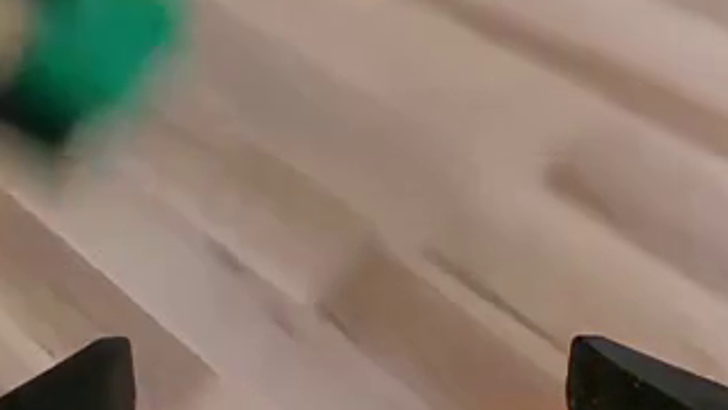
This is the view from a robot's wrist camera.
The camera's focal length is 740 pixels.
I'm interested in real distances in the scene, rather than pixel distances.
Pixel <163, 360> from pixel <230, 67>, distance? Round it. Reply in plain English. The distance from pixel <163, 360> to pixel <230, 67> is 14 cm.
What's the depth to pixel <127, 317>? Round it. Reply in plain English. The depth of pixel <127, 317> is 32 cm.
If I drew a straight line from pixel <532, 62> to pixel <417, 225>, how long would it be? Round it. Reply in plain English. The distance separating pixel <532, 62> and pixel <417, 225> is roughly 8 cm.
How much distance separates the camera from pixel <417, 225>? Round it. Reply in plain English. The photo places pixel <417, 225> at a depth of 30 cm.
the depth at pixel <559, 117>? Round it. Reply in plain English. From where the picture was taken, pixel <559, 117> is about 30 cm away.
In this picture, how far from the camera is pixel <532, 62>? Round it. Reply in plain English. The camera sees pixel <532, 62> at a depth of 31 cm.
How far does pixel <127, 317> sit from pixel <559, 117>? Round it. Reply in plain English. The straight-line distance between pixel <559, 117> and pixel <127, 317> is 20 cm.
